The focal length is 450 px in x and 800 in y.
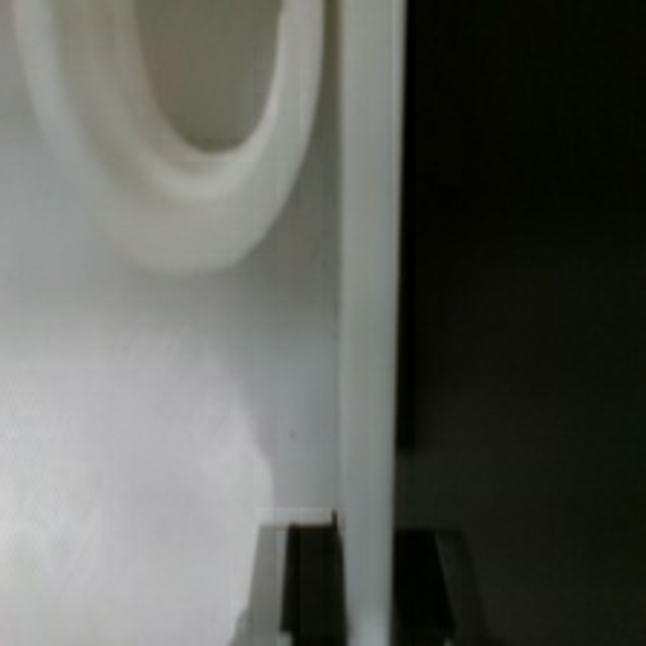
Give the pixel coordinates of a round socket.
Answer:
(209, 145)

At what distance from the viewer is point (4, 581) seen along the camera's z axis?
13.0 centimetres
